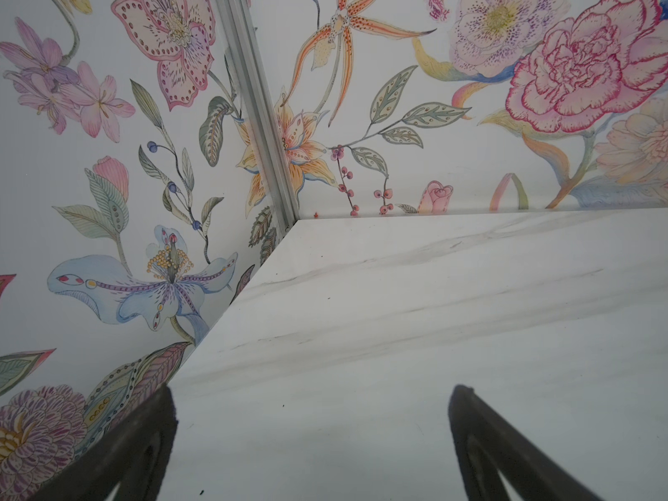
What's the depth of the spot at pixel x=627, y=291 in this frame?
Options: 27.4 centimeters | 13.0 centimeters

27.4 centimeters

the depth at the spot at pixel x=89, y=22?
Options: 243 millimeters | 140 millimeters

243 millimeters

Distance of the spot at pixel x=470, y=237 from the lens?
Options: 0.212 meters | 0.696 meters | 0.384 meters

0.384 meters

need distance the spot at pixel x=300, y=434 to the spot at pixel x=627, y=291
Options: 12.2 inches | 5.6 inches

12.2 inches

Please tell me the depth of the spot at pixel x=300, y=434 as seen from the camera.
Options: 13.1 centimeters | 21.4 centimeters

21.4 centimeters

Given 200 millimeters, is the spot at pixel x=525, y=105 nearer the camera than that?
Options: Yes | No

No

